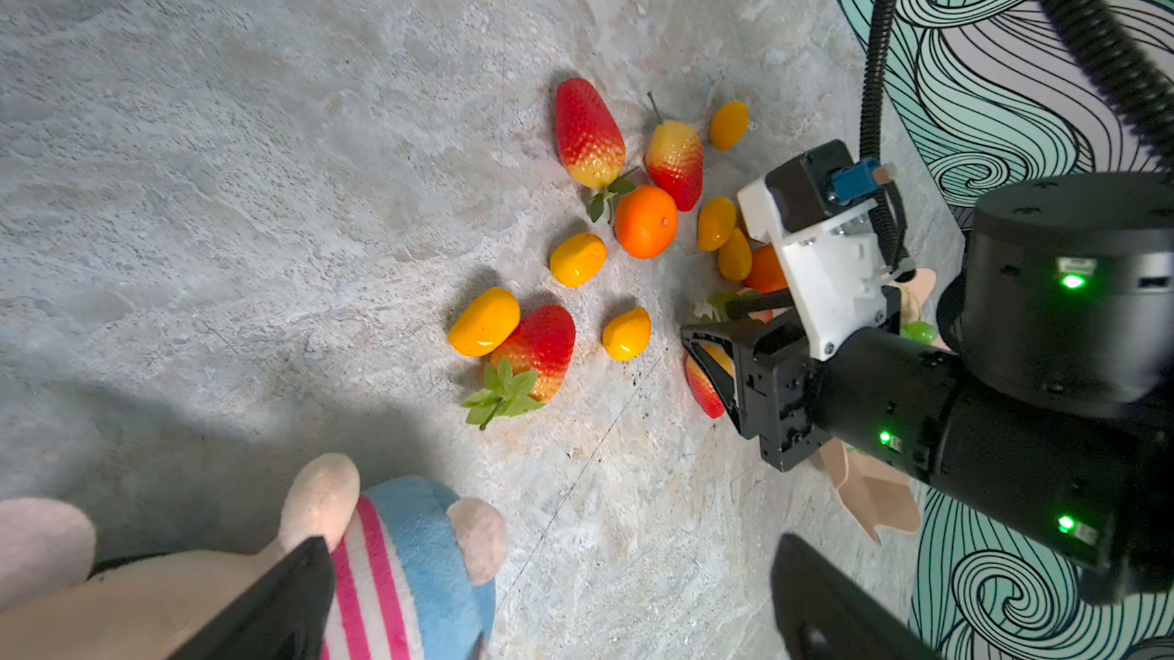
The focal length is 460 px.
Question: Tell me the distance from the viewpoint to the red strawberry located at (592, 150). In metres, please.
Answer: It's roughly 0.255 metres from the lens.

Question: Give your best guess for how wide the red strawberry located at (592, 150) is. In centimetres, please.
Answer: About 3.6 centimetres, judging by the image.

